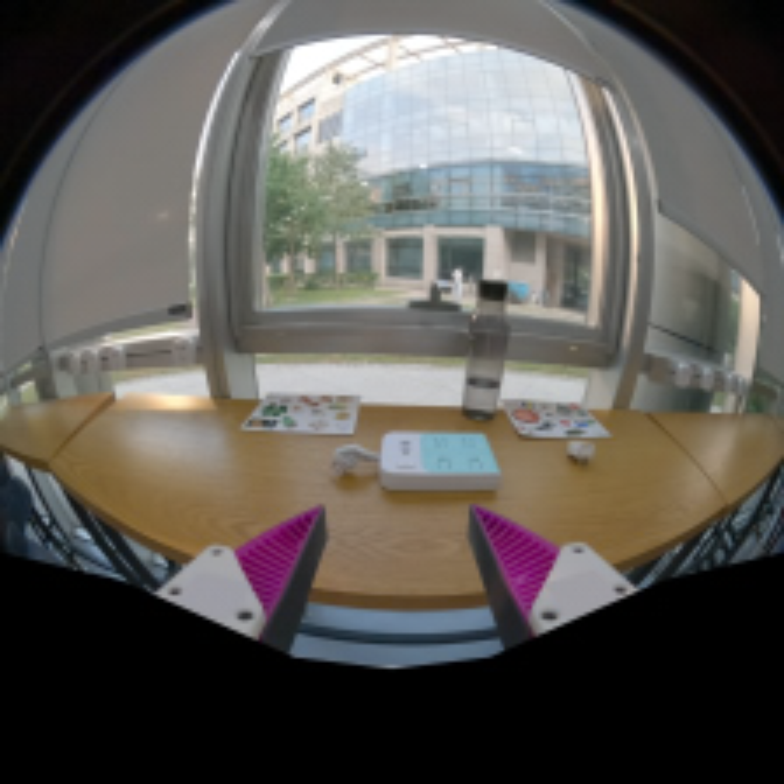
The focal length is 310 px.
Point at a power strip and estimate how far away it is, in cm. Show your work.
Location: (442, 460)
Opposite edges: (379, 462), (495, 462)
Apparent size = 495 - 379 = 116 px
Physical size ≈ 15.3 cm
Depth = focal length * physical size / apparent size = 310 * 15.3 / 116 = 40.9 cm
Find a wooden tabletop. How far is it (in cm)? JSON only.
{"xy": [211, 474], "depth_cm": 37.9}
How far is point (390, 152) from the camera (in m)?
0.52
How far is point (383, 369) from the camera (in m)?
0.82
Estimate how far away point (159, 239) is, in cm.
46.3
